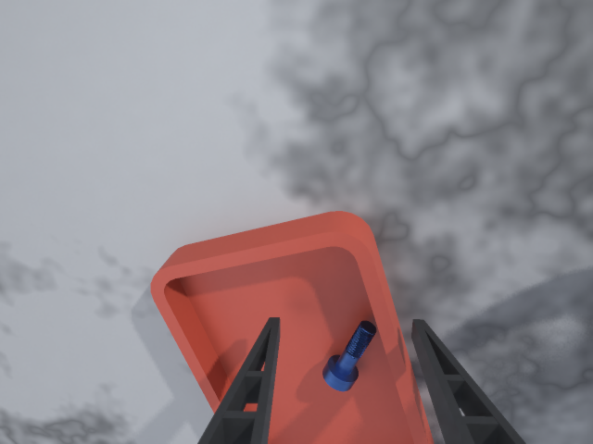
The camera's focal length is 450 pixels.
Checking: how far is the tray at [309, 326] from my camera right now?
15.5 centimeters

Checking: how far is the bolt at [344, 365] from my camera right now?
14.9 centimeters

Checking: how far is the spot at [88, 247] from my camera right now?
16.0 centimeters

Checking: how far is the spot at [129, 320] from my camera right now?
17.2 centimeters

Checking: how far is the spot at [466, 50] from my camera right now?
11.2 centimeters

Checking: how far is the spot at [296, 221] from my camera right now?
13.9 centimeters

